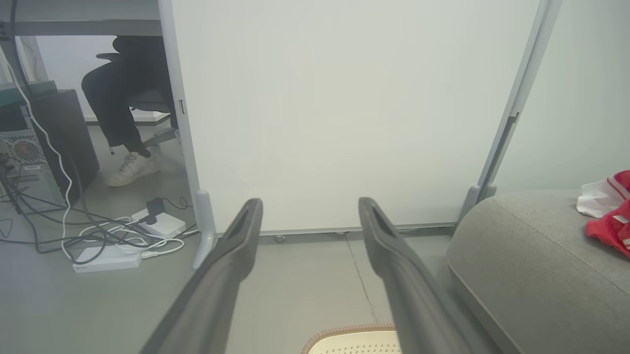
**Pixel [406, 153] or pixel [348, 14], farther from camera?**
Pixel [406, 153].

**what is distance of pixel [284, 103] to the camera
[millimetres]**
About 625 millimetres.

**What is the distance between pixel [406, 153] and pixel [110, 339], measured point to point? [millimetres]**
About 909 millimetres.

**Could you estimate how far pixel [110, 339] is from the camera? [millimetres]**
About 530 millimetres.

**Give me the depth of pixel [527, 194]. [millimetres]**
About 547 millimetres.

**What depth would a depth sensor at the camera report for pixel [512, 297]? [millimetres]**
About 454 millimetres.

